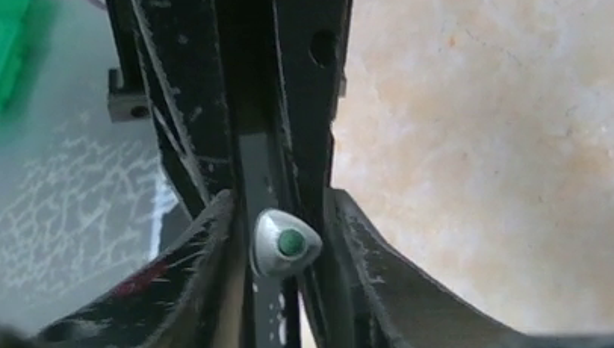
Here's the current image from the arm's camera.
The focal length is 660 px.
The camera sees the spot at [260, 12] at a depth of 0.17 m.
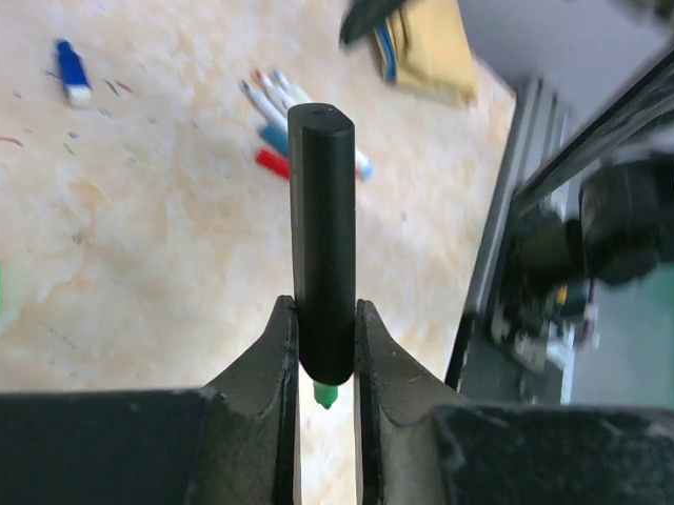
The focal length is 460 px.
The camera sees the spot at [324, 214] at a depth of 0.10 m.
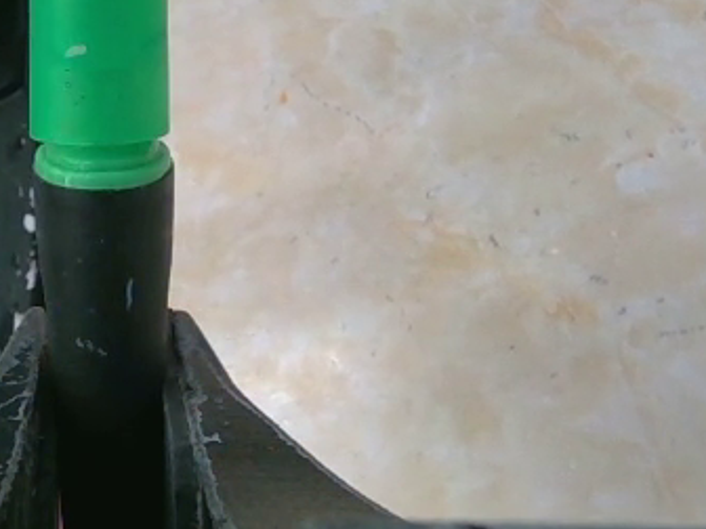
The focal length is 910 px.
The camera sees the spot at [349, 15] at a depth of 0.43 m.
